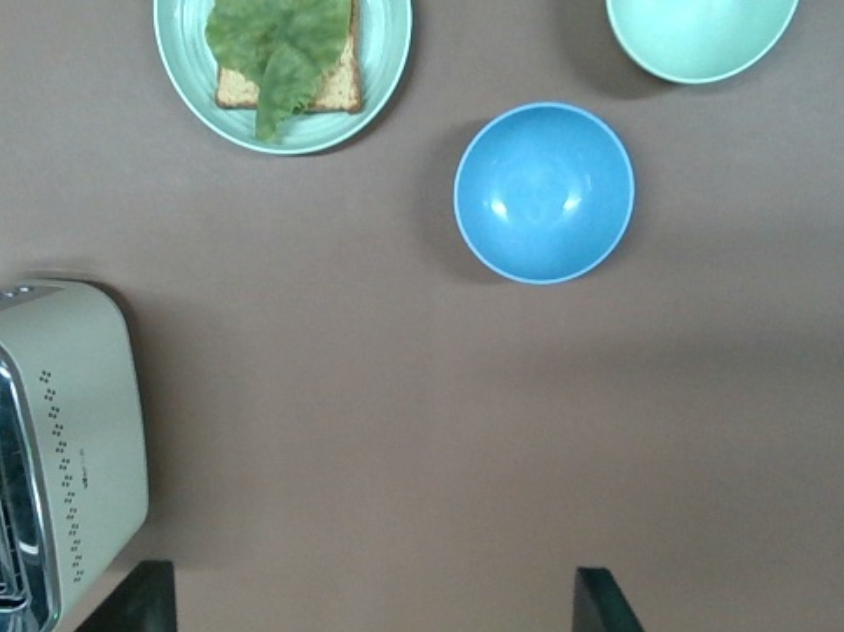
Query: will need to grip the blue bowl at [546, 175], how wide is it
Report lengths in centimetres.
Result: 13.5 centimetres
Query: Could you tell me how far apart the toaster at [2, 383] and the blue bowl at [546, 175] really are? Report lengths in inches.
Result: 16.7 inches
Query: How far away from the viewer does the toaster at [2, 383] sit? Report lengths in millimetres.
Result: 436 millimetres
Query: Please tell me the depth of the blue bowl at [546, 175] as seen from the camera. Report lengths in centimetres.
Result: 54.9 centimetres
